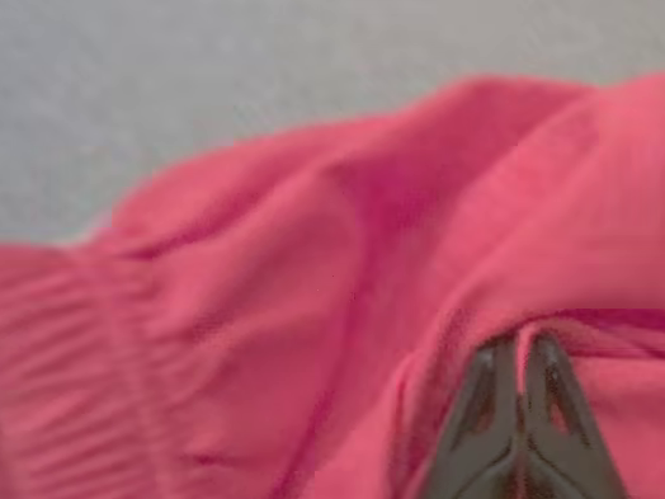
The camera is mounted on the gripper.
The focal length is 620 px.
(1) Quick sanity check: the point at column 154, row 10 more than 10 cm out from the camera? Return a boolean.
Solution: True
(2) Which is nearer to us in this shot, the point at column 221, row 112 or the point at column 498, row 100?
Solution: The point at column 498, row 100
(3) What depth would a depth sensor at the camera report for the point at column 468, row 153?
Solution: 13.0 cm
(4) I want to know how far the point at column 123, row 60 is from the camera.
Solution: 20.4 cm
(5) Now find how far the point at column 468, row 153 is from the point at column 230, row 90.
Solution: 8.7 cm
